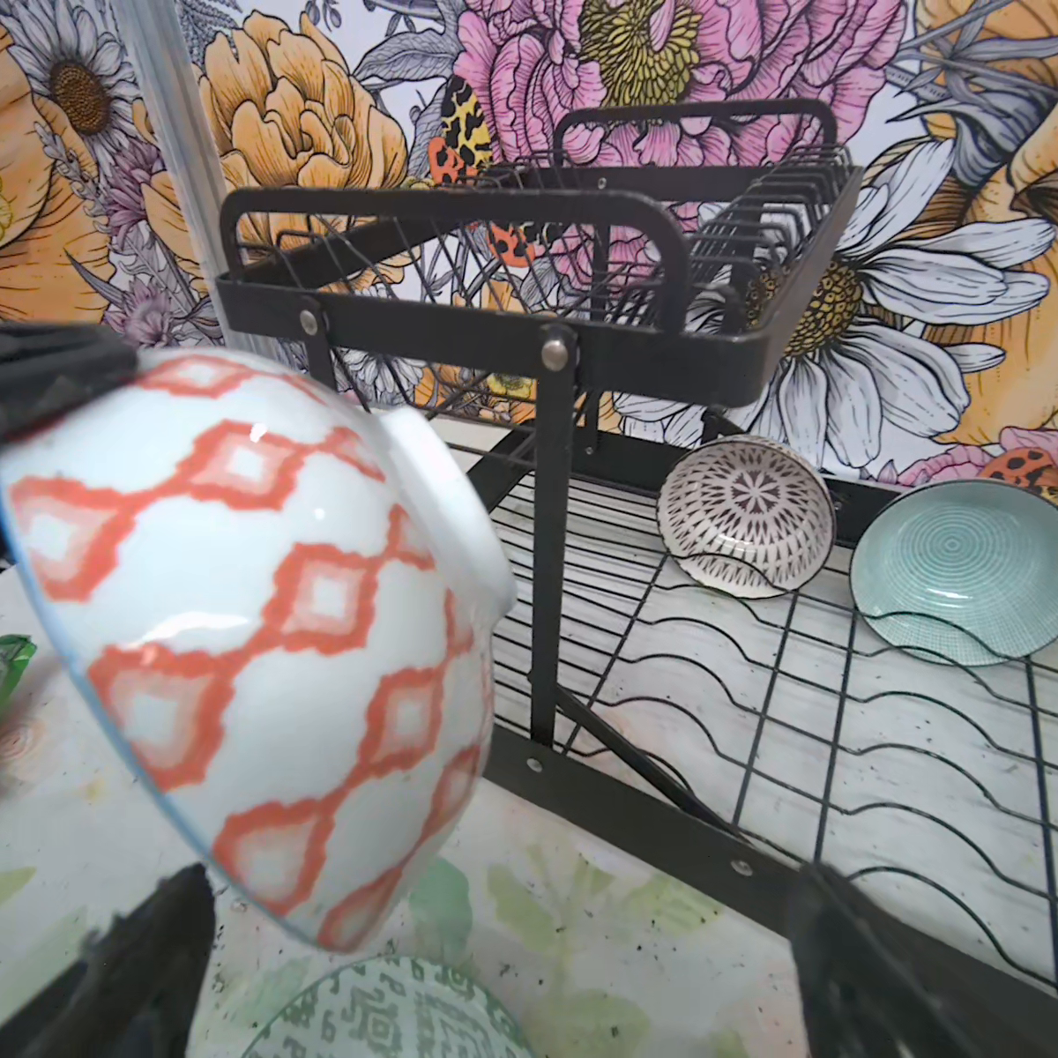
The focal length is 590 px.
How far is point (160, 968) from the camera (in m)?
0.074
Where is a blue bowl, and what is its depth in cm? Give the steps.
Position in the image: (970, 567)
Edges: (970, 480), (970, 665)
Span in pixels = 665 - 480 = 185 px
Actual span: about 10.6 cm
Depth = focal length * actual span / span in pixels = 590 * 10.6 / 185 = 33.8 cm
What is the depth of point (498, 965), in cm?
27.3
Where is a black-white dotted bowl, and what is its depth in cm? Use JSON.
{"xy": [746, 516], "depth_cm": 43.8}
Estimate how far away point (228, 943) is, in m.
0.288
